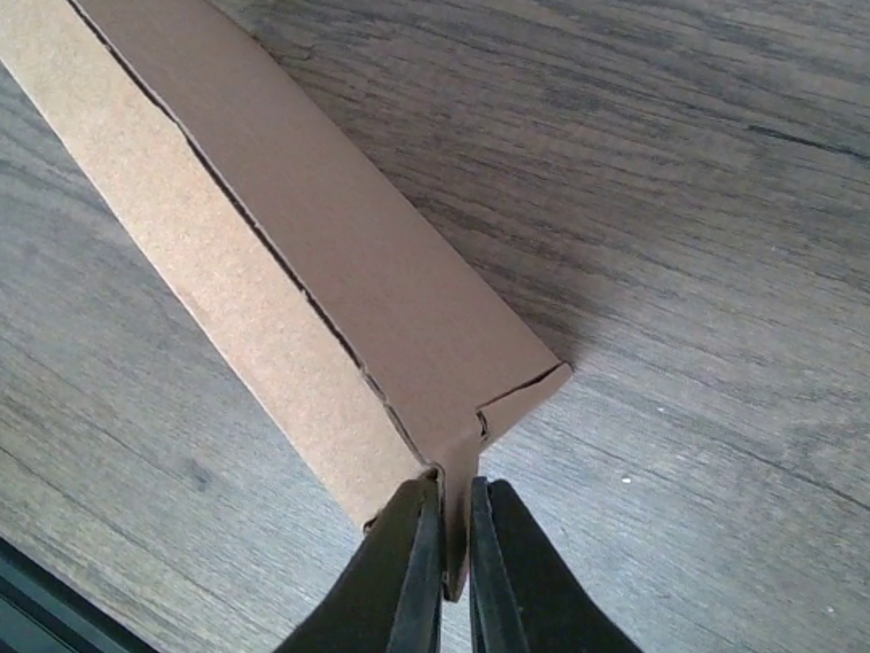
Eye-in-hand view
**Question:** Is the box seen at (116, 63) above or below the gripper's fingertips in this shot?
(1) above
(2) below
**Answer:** 1

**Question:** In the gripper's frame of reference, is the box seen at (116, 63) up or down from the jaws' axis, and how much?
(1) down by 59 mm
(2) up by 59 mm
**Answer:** 2

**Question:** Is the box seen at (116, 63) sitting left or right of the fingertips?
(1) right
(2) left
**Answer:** 2

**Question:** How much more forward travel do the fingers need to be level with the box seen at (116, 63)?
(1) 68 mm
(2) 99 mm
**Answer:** 1

